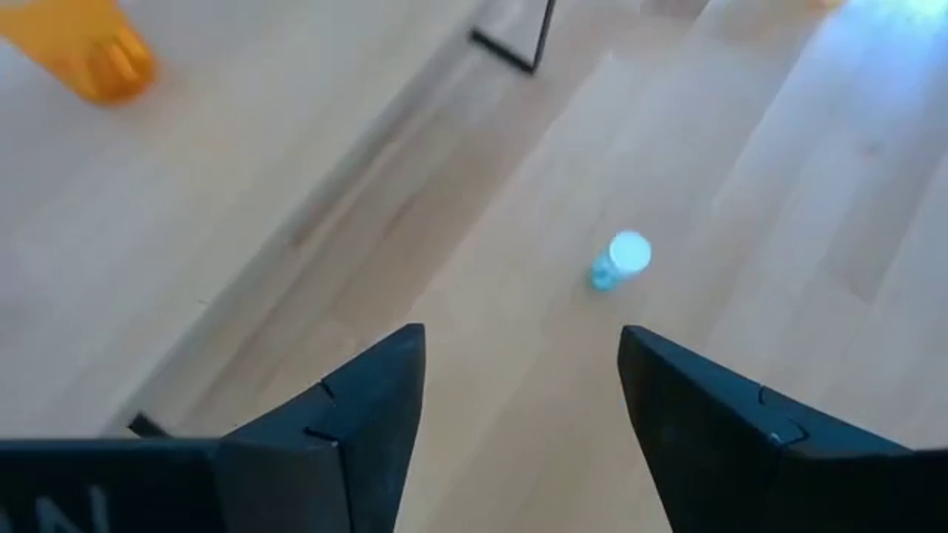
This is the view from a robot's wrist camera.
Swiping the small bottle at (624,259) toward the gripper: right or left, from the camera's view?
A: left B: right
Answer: A
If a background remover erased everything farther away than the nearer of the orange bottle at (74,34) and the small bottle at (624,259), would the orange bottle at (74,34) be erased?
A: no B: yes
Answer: A
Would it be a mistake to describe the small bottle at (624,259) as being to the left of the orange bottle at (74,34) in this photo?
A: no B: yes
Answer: B
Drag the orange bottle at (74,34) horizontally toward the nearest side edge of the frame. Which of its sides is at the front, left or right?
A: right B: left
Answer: B
